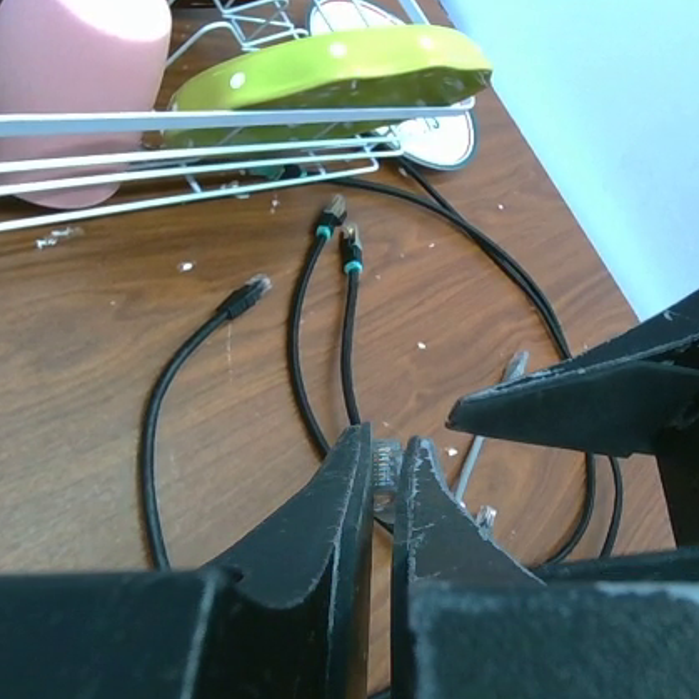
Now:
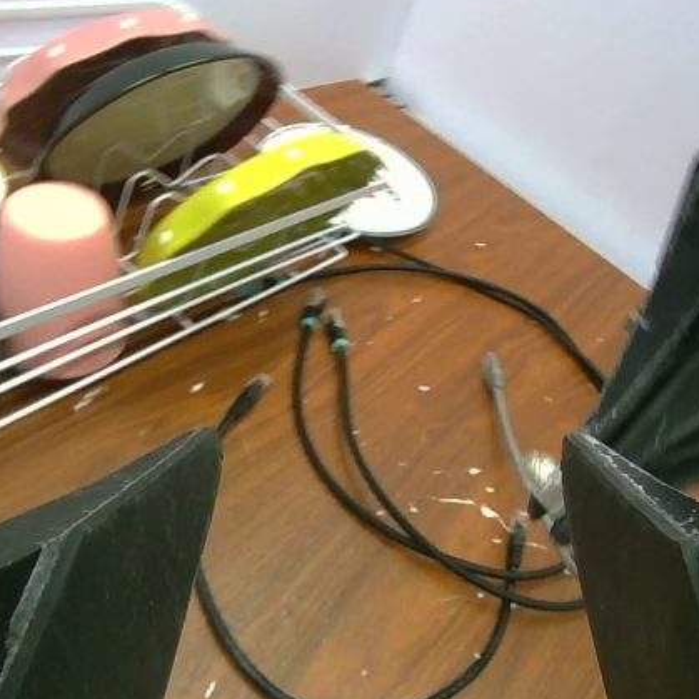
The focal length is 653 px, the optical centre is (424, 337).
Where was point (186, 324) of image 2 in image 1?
[193, 188]
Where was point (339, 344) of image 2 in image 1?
[353, 267]
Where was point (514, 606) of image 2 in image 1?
hidden
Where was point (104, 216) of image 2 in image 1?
[167, 23]
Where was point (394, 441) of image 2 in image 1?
[382, 395]
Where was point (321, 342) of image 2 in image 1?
[330, 259]
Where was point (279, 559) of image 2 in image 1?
[240, 499]
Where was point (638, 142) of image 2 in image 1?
[680, 161]
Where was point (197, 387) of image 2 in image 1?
[187, 266]
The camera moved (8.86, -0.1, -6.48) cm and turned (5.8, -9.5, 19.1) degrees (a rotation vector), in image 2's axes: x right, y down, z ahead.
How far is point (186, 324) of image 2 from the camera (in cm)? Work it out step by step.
In image 1: (193, 188)
Lens distortion: small
Corrected for the turn = (193, 188) rotated by (-5.8, 9.5, -19.1) degrees = (287, 322)
Shift in x = 287 - 186 = 101 px
Pixels from centre = 287 - 424 = -137 px
Depth = (focal length · move right - pixels from centre · move ahead) / shift = (653 · 8.86 - (-137) · (-6.48)) / 101 = (5785.58 - 887.76) / 101 = 4897.82 / 101 = 48.5 cm
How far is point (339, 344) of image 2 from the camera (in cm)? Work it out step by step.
In image 1: (353, 267)
Lens distortion: small
Corrected for the turn = (353, 267) rotated by (-5.8, 9.5, -19.1) degrees = (452, 341)
Shift in x = 452 - 339 = 113 px
Pixels from centre = 452 - 424 = 28 px
Depth = (focal length · move right - pixels from centre · move ahead) / shift = (653 · 8.86 - 28 · (-6.48)) / 113 = (5785.58 - (-181.44)) / 113 = 5967.02 / 113 = 52.8 cm
